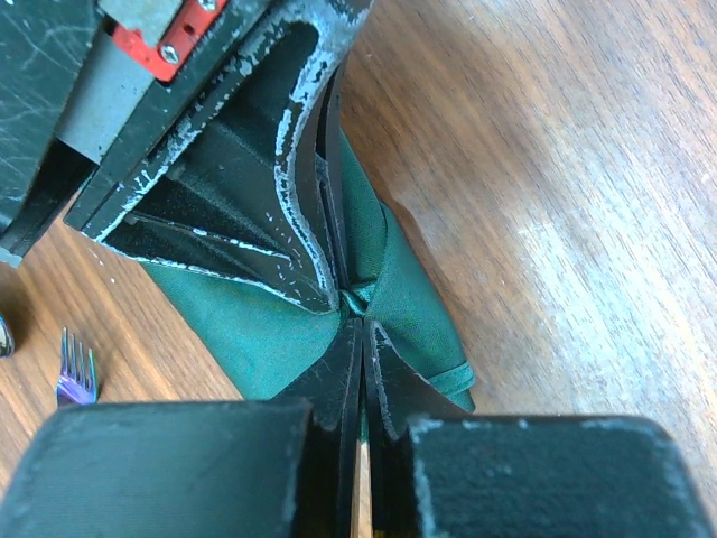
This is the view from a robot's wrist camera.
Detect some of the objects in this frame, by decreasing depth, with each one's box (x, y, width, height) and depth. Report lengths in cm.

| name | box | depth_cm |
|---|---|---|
| metal spoon | [0, 316, 15, 42] | 21.7 |
| metal fork | [56, 327, 43, 80] | 21.6 |

